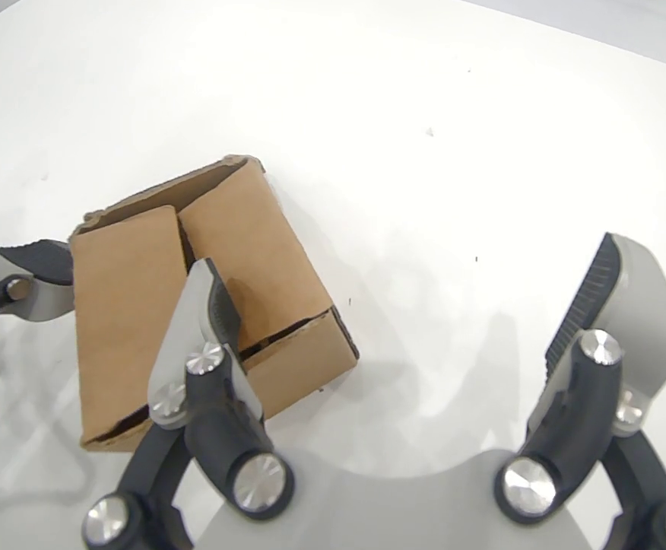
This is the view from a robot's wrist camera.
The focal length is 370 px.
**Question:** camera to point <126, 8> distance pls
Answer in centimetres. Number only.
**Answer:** 37.8

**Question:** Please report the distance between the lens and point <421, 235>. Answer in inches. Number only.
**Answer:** 8.5

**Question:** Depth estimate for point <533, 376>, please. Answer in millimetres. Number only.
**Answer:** 172

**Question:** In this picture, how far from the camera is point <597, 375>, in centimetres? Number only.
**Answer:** 6.9

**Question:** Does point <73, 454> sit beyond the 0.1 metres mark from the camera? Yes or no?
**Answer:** Yes

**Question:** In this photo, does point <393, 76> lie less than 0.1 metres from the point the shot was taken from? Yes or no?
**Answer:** No

